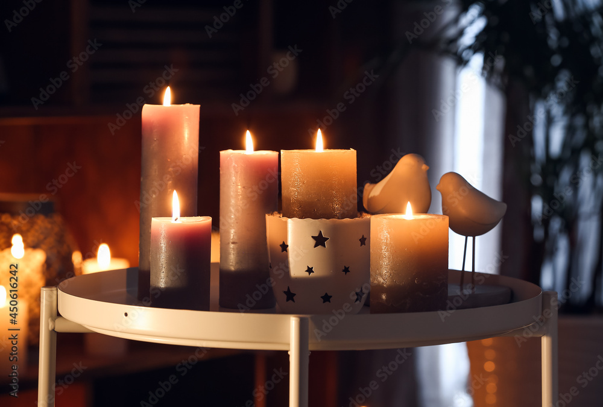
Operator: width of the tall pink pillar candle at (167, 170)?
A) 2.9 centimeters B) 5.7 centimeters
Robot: B)
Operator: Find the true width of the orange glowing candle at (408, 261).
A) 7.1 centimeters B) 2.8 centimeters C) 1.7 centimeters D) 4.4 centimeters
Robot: A)
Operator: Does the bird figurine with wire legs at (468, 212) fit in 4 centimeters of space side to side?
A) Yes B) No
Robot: B)
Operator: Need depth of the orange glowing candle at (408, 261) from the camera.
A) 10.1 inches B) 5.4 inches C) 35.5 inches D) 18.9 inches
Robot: C)
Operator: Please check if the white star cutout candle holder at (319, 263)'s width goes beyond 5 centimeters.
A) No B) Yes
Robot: B)
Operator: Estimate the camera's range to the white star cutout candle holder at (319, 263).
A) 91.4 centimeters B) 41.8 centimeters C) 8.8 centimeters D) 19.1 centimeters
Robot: A)
